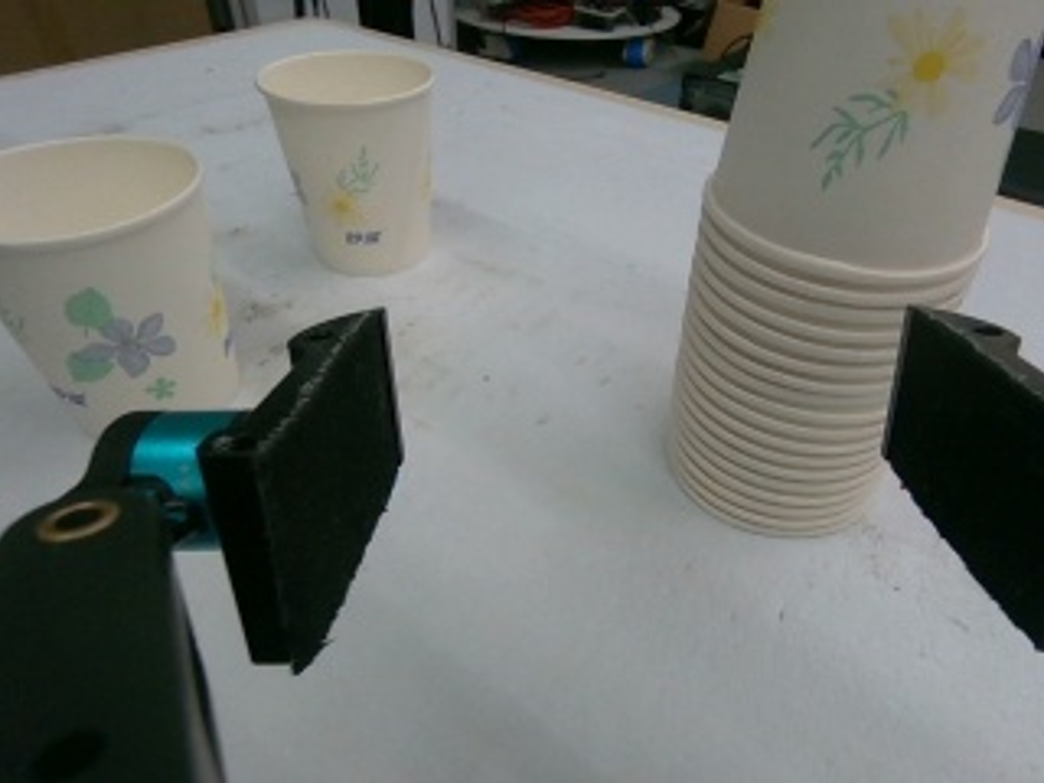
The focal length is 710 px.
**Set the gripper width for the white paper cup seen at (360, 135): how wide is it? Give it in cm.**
It measures about 5.6 centimetres.

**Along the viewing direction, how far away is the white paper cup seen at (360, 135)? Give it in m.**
Looks like 0.274 metres.

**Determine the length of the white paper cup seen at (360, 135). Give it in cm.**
Maybe 9.7 centimetres.

